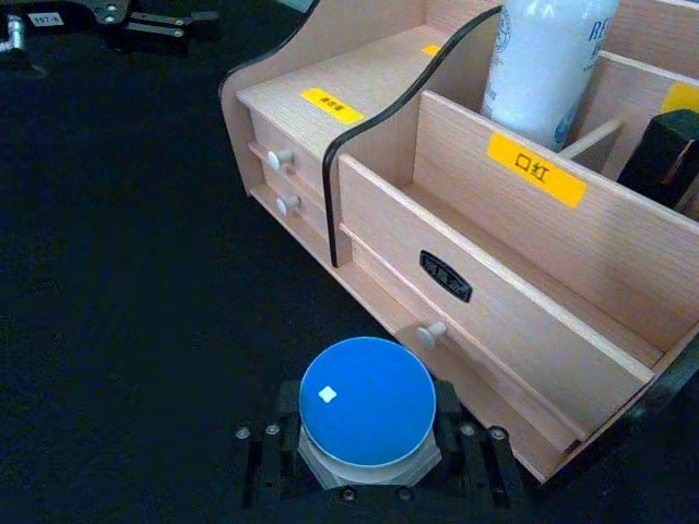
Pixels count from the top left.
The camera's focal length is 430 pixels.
How much more depth does pixel [184, 137] have than pixel [459, 97]? A rough figure will do. Tell me briefly.
Answer:
It's 149 mm deeper.
Need to know the nearer one: pixel [449, 116] or the watermelon frost at [365, 401]. Tell me briefly.
Answer:
the watermelon frost at [365, 401]
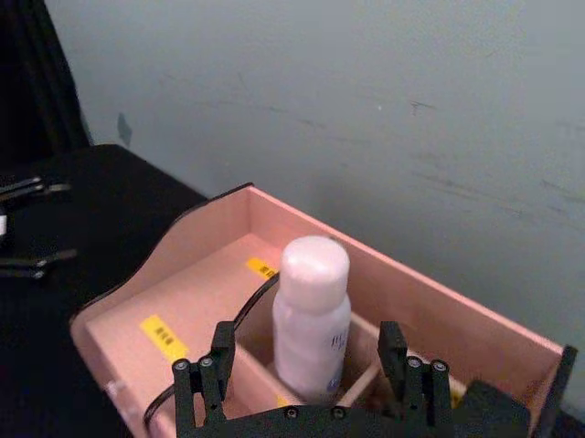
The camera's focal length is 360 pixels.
Need to know the nearer one: the facial cleanser at [312, 316] or pixel [68, 82]. Tell me briefly.
Answer:
the facial cleanser at [312, 316]
